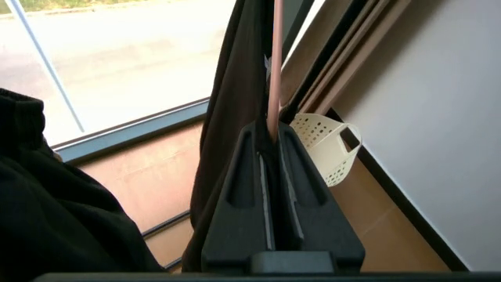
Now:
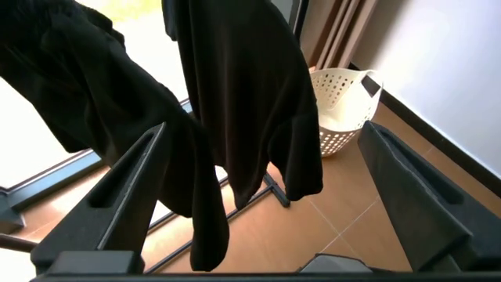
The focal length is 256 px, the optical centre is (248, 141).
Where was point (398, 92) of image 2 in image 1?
[370, 146]
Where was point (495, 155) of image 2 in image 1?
[451, 226]
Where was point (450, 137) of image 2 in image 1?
[413, 200]
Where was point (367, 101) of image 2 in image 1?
[343, 154]
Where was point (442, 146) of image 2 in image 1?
[404, 207]
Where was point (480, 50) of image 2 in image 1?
[453, 127]
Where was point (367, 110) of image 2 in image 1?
[342, 164]
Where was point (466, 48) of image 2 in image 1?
[441, 121]
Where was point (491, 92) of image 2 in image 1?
[457, 168]
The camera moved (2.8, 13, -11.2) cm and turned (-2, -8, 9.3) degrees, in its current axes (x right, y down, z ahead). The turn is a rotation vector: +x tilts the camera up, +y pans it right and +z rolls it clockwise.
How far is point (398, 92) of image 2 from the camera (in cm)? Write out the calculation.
In image 1: (370, 146)
Lens distortion: small
Without the rotation = (370, 146) rotated by (2, 8, -9.3) degrees = (416, 113)
Disparity in y = 113 − 92 = 21 px
Pixels from centre = 113 − 141 = -28 px
Depth = (focal length × move down − pixels from centre × move ahead) / disparity = (256 × 13 − (-28) × (-11.2)) / 21 = (3328 − 313.6) / 21 = 3014.4 / 21 = 143.5 cm
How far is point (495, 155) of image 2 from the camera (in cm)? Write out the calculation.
In image 1: (451, 226)
Lens distortion: small
Without the rotation = (451, 226) rotated by (2, 8, -9.3) degrees = (527, 186)
Disparity in x = 527 − 495 = 32 px
Pixels from centre = 527 − 248 = 279 px
Depth = (focal length × move right − pixels from centre × move ahead) / disparity = (256 × 2.8 − 279 × (-11.2)) / 32 = (716.8 − (-3124.8)) / 32 = 3841.6 / 32 = 120.0 cm
